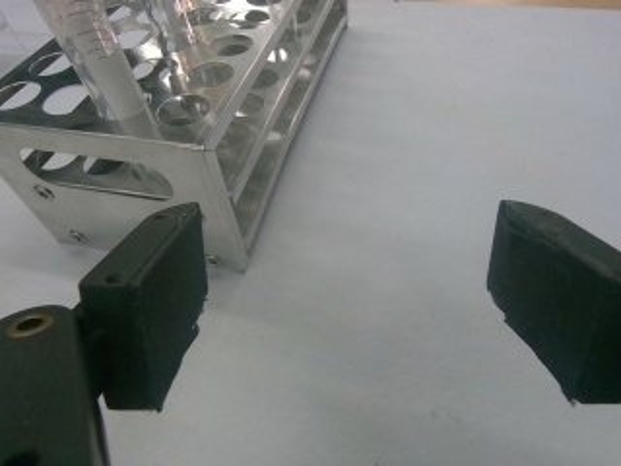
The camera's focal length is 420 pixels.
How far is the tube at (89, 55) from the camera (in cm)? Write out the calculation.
Actual span: about 1.6 cm
Edges: (74, 65), (115, 40)
Span in the image = sqrt((115 - 74)^2 + (65 - 40)^2) = 48 px
Distance from the camera = focal length * actual span / span in the image = 420 * 1.6 / 48 = 14.0 cm
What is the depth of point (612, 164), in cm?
22.3
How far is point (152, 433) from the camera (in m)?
0.15
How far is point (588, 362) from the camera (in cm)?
7.4
